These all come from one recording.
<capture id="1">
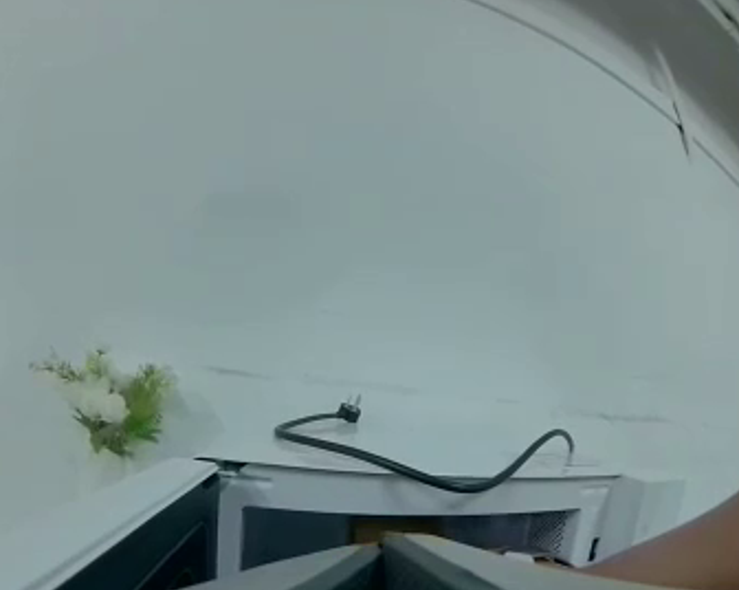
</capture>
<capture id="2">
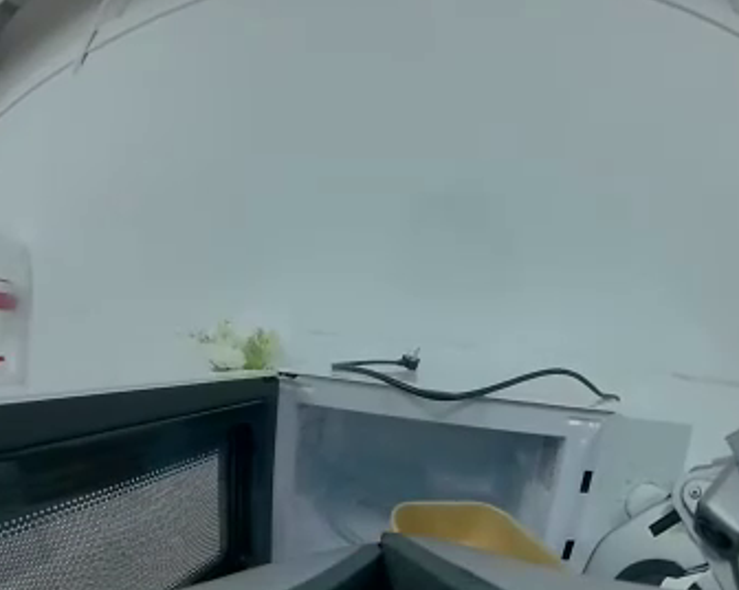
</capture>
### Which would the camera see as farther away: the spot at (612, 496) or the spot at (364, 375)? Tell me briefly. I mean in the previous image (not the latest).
The spot at (364, 375) is further.

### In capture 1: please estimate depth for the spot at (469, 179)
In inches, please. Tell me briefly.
Approximately 25.8 in.

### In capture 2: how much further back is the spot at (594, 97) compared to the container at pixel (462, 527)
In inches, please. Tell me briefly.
Depth difference is 16.0 in.

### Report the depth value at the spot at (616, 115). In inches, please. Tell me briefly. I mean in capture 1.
Around 34.0 in.

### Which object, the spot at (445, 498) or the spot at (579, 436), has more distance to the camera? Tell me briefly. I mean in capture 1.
My answer is the spot at (579, 436).

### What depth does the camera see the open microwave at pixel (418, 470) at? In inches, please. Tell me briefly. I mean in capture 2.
Somewhere near 20.2 in.

